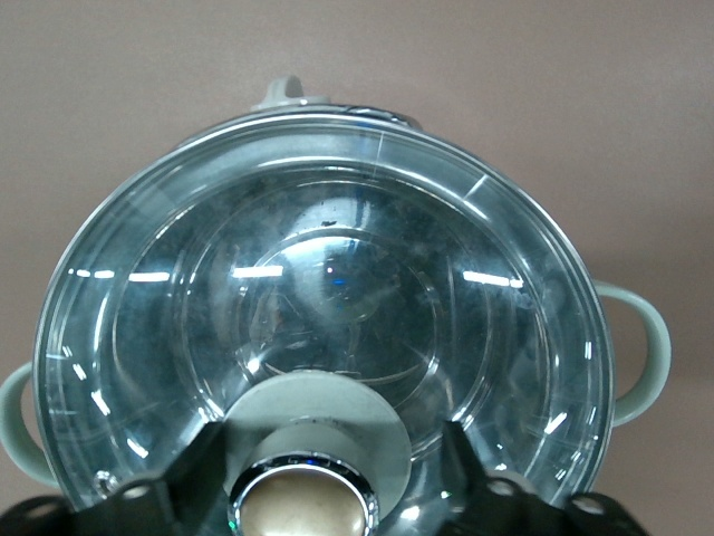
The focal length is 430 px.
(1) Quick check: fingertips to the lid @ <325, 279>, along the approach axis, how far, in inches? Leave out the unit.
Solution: 0.9
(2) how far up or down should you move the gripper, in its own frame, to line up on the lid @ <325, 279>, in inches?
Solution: up by 2.3
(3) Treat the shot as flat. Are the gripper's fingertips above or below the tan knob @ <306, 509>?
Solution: above
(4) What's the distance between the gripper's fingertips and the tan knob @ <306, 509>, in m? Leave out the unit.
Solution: 0.038
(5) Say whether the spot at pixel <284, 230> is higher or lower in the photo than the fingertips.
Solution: higher
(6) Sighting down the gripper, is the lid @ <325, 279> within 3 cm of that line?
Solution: no
